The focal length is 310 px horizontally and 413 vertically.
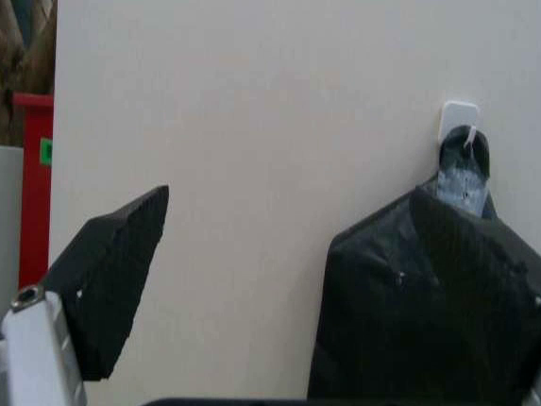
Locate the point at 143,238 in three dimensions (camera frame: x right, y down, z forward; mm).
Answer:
(-43, 9, 102)

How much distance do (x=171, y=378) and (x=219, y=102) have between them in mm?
340

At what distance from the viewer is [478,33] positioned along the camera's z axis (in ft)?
1.423

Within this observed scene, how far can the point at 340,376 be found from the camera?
42.1cm

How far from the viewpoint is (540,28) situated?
430 mm

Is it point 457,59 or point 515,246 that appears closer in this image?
point 515,246

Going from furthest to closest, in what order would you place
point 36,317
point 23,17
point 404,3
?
point 23,17 > point 404,3 > point 36,317

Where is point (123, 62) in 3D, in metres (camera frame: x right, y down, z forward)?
(-0.223, -0.159, 0.456)

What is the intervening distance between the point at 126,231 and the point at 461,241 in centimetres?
10.1

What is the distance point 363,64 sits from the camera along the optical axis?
1.456ft

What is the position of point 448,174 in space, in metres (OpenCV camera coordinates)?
(0.237, -0.029, 0.414)

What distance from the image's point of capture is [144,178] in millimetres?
471

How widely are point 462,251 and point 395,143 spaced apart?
15.29 inches

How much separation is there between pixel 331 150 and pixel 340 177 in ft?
0.105

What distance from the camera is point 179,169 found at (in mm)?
468

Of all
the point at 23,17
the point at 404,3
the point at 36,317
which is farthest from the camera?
the point at 23,17

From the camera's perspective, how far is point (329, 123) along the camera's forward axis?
0.453m

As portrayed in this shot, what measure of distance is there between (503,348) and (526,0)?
0.514 meters

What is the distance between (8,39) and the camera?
0.789m

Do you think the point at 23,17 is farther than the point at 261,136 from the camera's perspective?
Yes

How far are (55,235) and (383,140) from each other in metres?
0.526

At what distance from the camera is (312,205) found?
1.526 feet

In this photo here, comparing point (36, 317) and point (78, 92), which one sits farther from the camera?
point (78, 92)
